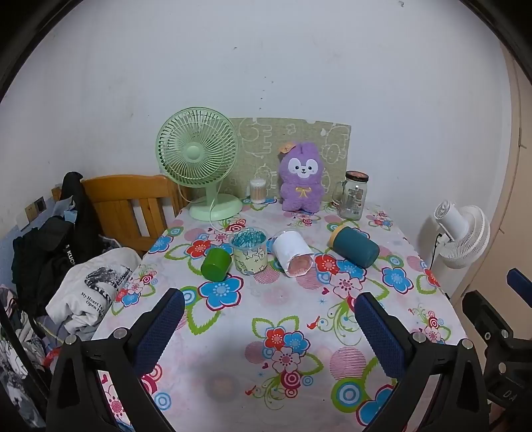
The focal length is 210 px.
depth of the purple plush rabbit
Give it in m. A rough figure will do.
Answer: 0.60 m
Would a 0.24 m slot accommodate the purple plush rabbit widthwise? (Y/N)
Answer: Y
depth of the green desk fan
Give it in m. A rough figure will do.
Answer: 0.44 m
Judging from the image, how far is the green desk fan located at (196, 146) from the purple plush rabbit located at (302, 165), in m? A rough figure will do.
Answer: 0.32 m
